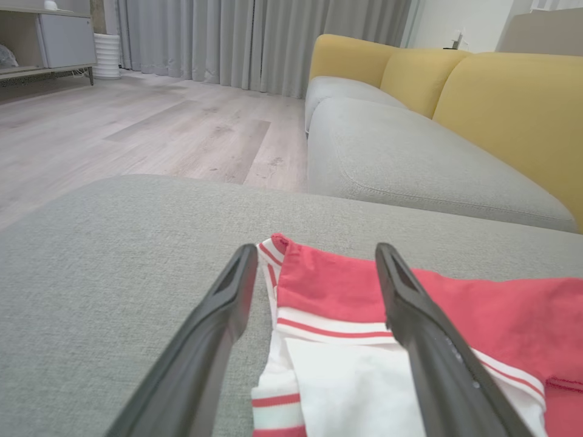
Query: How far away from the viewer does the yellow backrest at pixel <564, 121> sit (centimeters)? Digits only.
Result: 71.4
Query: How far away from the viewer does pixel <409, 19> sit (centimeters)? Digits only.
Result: 303.7
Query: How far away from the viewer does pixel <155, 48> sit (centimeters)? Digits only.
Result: 333.7
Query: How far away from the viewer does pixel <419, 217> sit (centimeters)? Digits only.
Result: 37.7
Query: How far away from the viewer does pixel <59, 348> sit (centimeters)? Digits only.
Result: 17.1
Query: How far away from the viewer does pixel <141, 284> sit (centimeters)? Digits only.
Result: 21.9
